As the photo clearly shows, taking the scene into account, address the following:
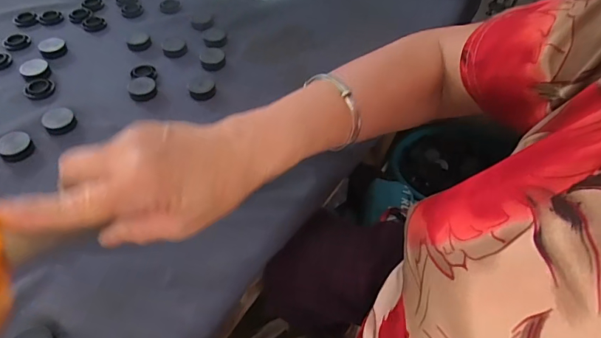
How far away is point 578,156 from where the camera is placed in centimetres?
21.0

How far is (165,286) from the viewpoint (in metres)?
0.362

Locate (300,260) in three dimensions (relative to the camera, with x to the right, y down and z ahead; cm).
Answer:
(0.0, 10.0, 46.9)

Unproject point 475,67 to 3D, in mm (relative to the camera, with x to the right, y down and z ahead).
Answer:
(130, -76, 311)

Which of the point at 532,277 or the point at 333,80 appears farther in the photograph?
the point at 333,80

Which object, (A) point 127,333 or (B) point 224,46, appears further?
(B) point 224,46

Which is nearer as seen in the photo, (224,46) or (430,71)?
(430,71)

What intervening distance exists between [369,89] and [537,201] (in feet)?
0.492

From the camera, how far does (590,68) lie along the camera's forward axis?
0.792 feet

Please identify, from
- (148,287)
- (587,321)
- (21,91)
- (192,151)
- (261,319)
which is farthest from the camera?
(261,319)

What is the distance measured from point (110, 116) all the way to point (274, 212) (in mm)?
227

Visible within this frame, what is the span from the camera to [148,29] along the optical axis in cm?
59.2

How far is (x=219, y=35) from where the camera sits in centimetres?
58.7

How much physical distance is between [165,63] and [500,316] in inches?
19.29

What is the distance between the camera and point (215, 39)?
0.582 meters

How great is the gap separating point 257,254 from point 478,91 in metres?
0.243

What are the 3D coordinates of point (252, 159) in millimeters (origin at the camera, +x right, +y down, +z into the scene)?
(-32, -6, 271)

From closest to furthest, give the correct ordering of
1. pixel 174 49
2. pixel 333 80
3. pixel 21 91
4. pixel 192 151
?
pixel 192 151
pixel 333 80
pixel 21 91
pixel 174 49

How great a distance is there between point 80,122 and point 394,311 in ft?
1.274

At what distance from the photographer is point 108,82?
1.683 ft

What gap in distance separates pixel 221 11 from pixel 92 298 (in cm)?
45.1

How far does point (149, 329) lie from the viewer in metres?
0.343

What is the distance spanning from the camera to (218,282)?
14.90 inches
